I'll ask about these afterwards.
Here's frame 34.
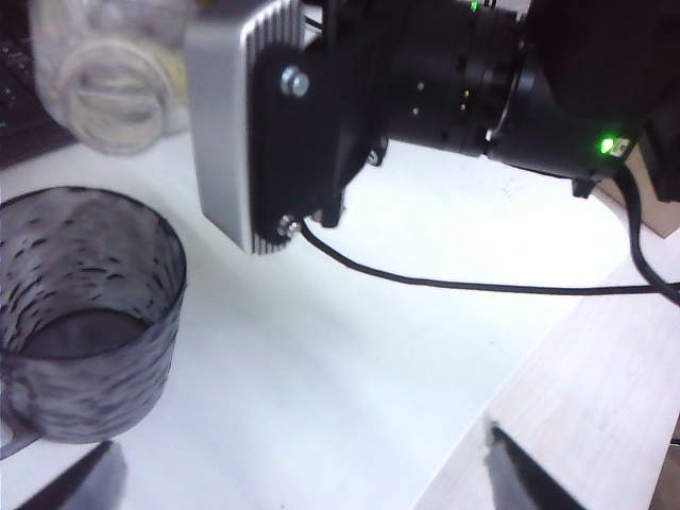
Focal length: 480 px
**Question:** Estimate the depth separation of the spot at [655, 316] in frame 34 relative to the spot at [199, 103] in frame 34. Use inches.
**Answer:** 15

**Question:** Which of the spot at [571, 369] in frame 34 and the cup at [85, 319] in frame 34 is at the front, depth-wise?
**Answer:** cup at [85, 319] in frame 34

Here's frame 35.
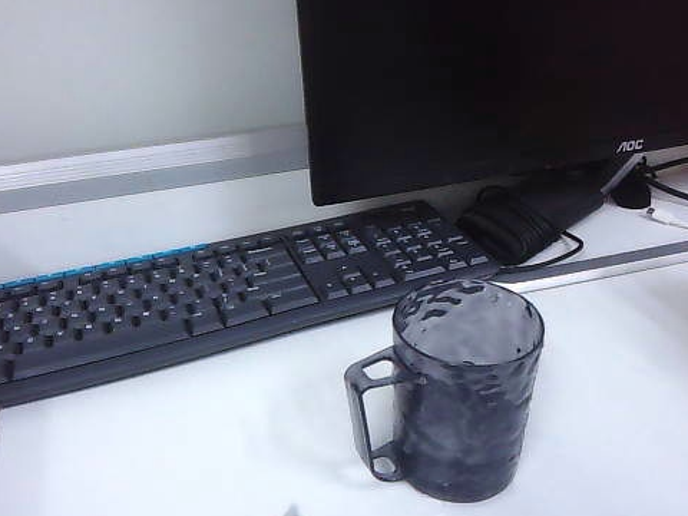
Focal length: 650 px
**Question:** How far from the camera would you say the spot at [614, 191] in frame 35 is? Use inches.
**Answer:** 25

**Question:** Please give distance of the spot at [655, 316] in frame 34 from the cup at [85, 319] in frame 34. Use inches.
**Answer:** 20

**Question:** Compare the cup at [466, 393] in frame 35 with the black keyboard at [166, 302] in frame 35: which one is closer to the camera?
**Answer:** cup

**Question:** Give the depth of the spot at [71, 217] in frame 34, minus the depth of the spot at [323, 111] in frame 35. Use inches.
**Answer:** -10

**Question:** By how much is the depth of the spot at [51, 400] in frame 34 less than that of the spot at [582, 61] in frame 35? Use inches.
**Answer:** 12

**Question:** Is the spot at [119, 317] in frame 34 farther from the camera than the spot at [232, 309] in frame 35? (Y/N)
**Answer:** N.

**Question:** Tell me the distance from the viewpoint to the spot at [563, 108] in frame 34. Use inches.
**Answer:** 7

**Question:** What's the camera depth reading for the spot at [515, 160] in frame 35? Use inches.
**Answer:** 21

